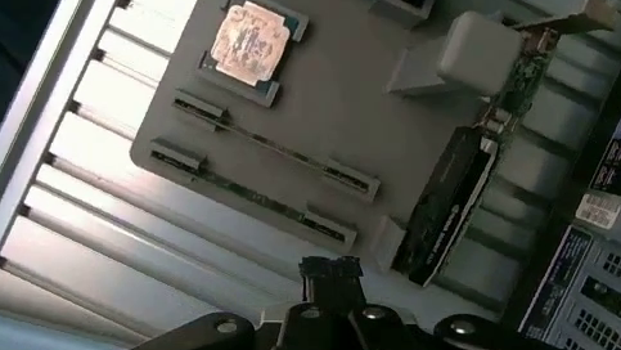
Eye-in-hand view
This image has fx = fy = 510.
Prompt: Not the length, the width: how wide is the silver processor chip @ (x=251, y=37)?
1. 2.6 cm
2. 4.4 cm
Response: 2

